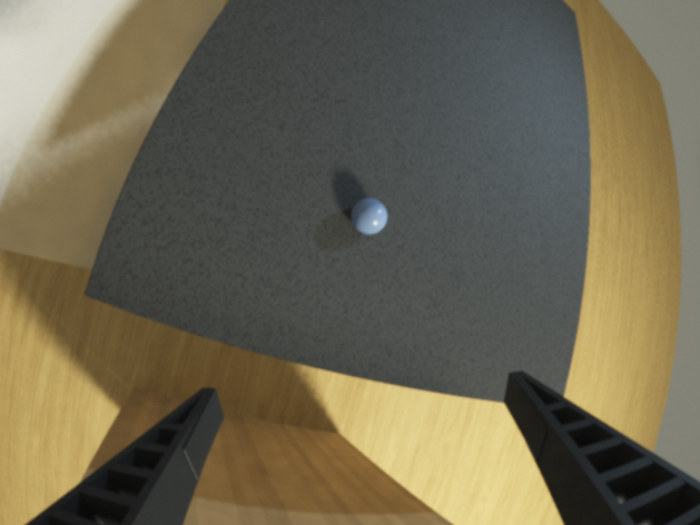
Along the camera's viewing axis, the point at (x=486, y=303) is 49.4 cm out.
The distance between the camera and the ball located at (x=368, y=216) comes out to 38.4 cm.
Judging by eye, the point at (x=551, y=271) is 56.5 cm from the camera.
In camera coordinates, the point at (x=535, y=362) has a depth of 53.5 cm.
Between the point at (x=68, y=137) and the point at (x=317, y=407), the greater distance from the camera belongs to the point at (x=317, y=407).
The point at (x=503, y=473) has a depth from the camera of 163.8 cm.
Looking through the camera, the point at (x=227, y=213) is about 36.0 cm away.
